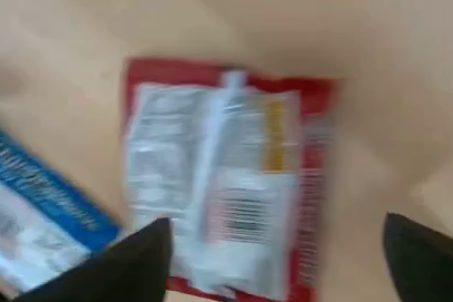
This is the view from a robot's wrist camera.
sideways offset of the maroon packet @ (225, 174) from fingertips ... 2.2 cm to the left.
